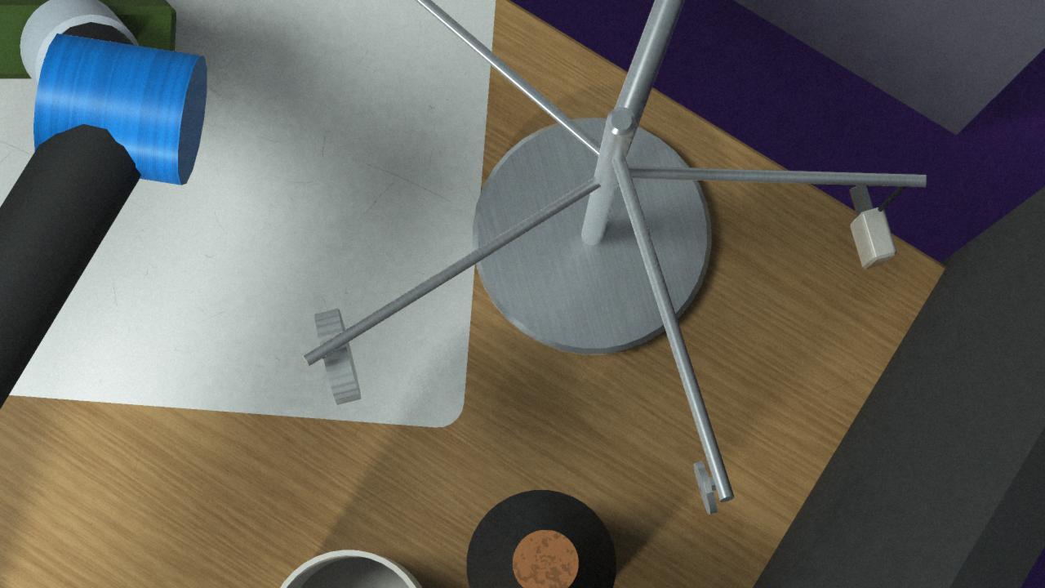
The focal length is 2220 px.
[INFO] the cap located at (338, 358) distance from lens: 1.10 meters.
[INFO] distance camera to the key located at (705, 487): 1.04 meters.
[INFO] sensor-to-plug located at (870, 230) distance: 1.19 meters.
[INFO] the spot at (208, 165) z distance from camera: 1.34 meters.
